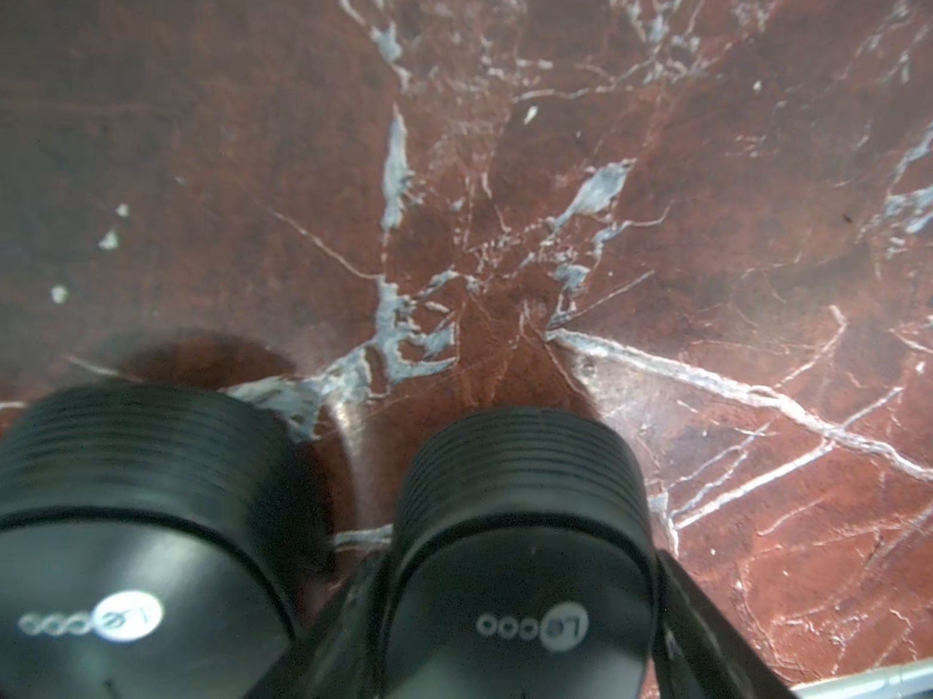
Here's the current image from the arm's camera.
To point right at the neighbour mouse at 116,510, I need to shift 6.6 cm to the left and 3.4 cm up.
